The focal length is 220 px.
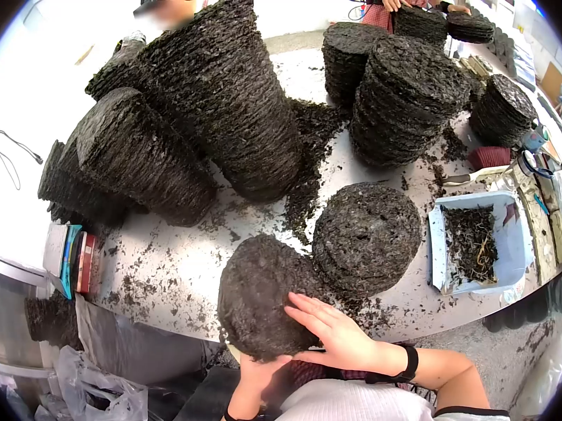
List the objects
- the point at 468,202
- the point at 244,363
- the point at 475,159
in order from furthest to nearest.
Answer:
the point at 475,159 → the point at 468,202 → the point at 244,363

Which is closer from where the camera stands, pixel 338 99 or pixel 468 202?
pixel 468 202

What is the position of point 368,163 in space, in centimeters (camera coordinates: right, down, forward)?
(23.0, -12.5, 52.6)

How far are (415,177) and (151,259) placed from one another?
0.809 meters

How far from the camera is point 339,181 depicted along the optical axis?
21.45 inches

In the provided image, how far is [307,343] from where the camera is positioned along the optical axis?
283mm

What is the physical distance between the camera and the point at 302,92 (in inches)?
27.60

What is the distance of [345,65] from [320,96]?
21.7 cm

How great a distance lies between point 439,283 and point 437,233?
0.119 metres

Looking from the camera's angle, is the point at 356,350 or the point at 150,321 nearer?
the point at 356,350

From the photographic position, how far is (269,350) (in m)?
0.248

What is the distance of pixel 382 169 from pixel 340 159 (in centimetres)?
11.9

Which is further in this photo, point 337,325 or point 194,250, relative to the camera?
point 194,250

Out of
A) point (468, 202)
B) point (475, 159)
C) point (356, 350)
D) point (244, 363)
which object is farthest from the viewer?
point (475, 159)

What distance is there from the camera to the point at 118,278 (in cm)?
57.2

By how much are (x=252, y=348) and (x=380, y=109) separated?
457 millimetres

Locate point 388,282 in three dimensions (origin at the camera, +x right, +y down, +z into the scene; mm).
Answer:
(206, 136, 358)

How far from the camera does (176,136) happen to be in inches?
16.43

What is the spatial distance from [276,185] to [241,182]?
83 mm

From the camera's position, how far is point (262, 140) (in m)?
0.383

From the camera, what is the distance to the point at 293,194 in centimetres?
55.3

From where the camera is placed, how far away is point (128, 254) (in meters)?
0.602

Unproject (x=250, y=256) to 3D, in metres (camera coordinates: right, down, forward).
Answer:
(-0.044, 0.067, 0.306)
